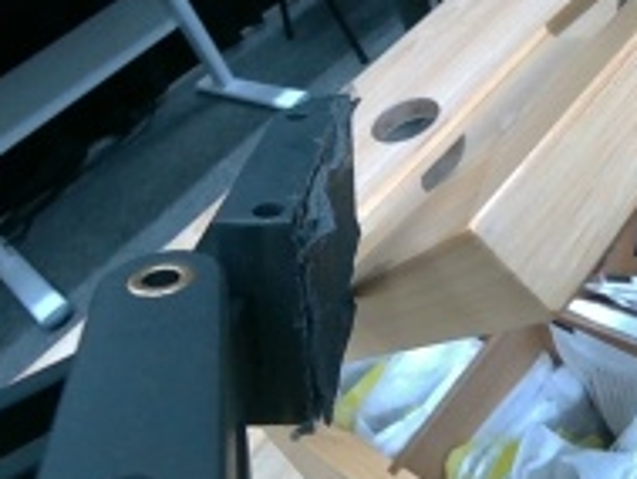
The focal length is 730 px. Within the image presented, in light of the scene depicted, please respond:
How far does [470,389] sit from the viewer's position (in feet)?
0.77

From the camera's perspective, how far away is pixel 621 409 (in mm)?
224

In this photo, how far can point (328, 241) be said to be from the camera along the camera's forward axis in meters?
0.09

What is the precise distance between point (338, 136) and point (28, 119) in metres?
2.02

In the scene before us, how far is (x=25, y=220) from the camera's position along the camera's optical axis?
2166 mm

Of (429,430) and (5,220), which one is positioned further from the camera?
(5,220)

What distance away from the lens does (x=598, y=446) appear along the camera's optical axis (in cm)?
23.7

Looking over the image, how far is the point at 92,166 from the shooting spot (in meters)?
2.28

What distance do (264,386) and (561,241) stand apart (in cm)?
3.7

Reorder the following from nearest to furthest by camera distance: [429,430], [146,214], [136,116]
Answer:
[429,430] < [146,214] < [136,116]

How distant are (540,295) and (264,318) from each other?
0.03m

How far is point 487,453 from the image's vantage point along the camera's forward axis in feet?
0.76

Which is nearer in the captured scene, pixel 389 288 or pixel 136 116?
pixel 389 288

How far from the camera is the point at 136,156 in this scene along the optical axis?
2.21m

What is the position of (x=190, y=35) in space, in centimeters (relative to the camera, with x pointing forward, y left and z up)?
(211.5, 35.2, 57.7)

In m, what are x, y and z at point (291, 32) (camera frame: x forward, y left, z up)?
(2.356, 0.082, 0.666)

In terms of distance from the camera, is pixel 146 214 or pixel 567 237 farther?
pixel 146 214

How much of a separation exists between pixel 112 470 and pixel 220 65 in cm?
220.3

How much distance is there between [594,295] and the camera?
24.5 centimetres

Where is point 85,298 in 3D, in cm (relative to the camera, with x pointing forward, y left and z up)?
(178.6, 51.1, -12.8)

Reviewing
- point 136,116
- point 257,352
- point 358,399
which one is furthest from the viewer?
point 136,116

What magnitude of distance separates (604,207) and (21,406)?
60mm

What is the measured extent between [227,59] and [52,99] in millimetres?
621
